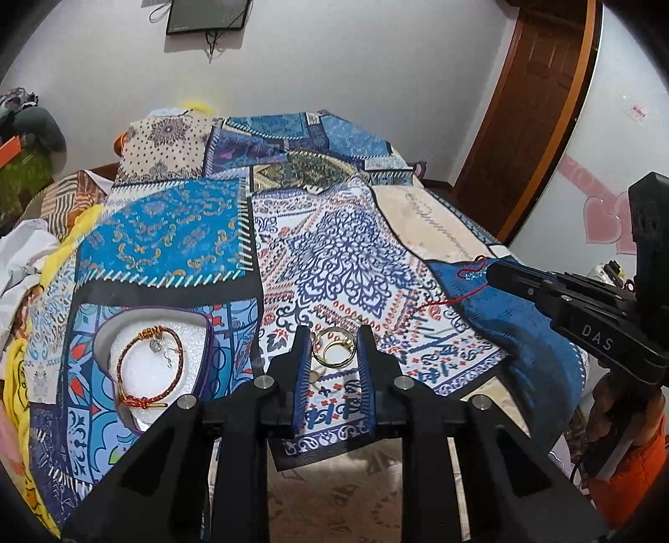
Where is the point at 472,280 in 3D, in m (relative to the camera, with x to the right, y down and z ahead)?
(0.149, 0.012, 0.252)

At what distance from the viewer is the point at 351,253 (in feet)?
0.74

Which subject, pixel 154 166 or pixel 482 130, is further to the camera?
pixel 482 130

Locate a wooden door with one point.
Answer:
[534, 104]

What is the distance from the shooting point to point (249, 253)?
10.40 inches

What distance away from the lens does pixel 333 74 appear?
3.823ft

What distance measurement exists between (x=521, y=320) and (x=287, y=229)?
269 millimetres

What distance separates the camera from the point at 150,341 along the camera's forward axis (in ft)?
0.47

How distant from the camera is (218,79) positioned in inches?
37.98

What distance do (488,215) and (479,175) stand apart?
357 mm

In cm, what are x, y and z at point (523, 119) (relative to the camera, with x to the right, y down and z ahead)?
(132.1, -105.6, 120.4)

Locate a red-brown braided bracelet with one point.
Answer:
(146, 368)

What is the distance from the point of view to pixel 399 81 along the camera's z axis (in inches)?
51.11

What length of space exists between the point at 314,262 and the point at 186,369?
131mm

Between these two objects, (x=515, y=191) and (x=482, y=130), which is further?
(x=482, y=130)

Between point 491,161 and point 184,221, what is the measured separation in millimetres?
2068

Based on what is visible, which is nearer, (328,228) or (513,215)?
(328,228)

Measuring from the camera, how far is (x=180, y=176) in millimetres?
436

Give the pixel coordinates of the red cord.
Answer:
(454, 301)

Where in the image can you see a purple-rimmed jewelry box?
(104, 334)

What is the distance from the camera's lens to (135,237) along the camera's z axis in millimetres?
225
